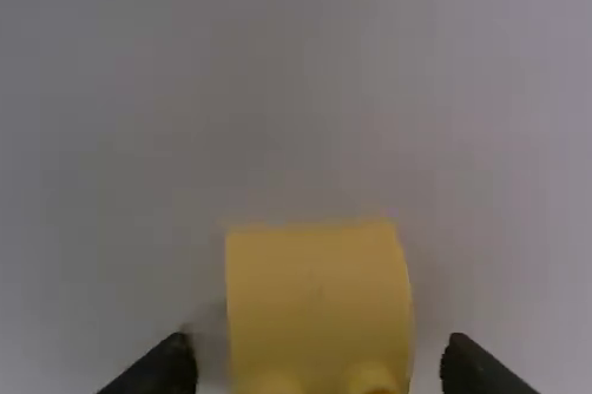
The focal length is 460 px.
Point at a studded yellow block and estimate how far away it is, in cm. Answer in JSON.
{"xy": [318, 313], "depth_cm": 7.5}
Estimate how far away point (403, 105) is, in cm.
8.5
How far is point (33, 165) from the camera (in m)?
0.079
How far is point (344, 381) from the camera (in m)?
0.076
